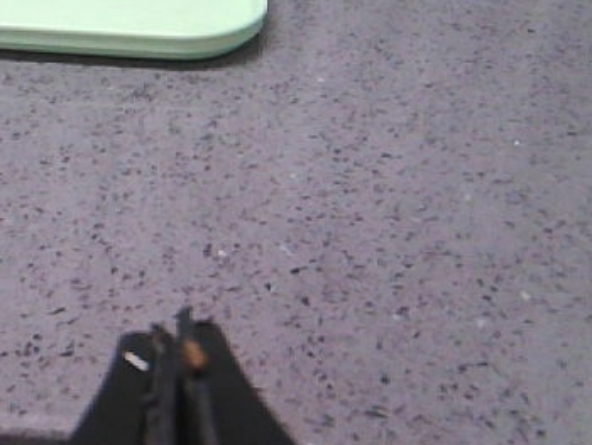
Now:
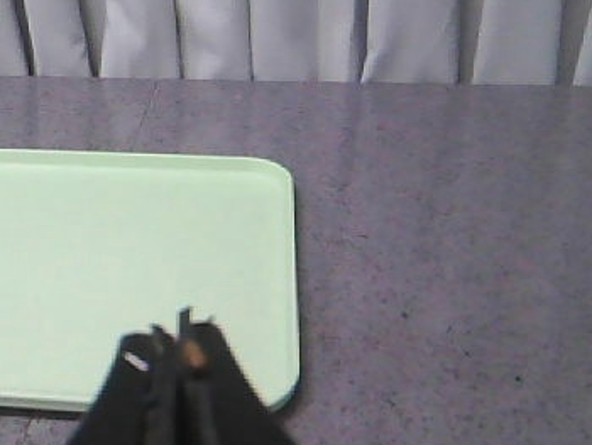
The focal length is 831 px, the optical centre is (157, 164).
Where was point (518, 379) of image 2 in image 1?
[531, 31]
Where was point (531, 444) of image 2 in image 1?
[549, 81]
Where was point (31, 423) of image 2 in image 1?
out of view
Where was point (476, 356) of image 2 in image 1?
[479, 13]
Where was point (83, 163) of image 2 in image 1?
out of view
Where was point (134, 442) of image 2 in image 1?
on the gripper
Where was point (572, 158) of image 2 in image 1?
out of view
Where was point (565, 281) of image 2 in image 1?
out of view
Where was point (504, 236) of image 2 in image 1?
out of view
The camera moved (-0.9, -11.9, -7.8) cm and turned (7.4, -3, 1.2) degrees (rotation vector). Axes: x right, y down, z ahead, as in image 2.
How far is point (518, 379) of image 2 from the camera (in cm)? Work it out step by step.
In image 1: (531, 31)
Lens distortion: small
Corrected for the turn = (531, 31) rotated by (-7.4, 3, -1.2) degrees = (578, 129)
Shift in y = 129 − 379 = -250 px
Pixels from centre = 129 − 164 = -35 px
Depth = (focal length × move down − pixels from centre × move ahead) ÷ shift = (831 × (-11.9) − (-35) × (-7.8)) ÷ (-250) = (-9888.9 − 273) ÷ (-250) = -10161.9 ÷ (-250) = 40.6 cm
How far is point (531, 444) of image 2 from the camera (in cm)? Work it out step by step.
In image 1: (549, 81)
Lens distortion: small
Corrected for the turn = (549, 81) rotated by (-7.4, 3, -1.2) degrees = (601, 179)
Shift in y = 179 − 444 = -265 px
Pixels from centre = 179 − 164 = 15 px
Depth = (focal length × move down − pixels from centre × move ahead) ÷ shift = (831 × (-11.9) − 15 × (-7.8)) ÷ (-265) = (-9888.9 − (-117)) ÷ (-265) = -9771.9 ÷ (-265) = 36.9 cm
